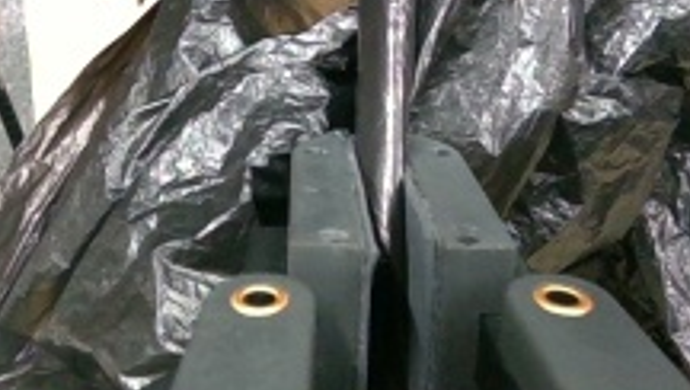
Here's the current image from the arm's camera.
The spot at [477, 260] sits 8.1 cm from the camera.
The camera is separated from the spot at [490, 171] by 12.5 cm.
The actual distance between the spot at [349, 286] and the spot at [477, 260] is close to 1.5 cm.
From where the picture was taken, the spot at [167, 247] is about 12.7 cm away.
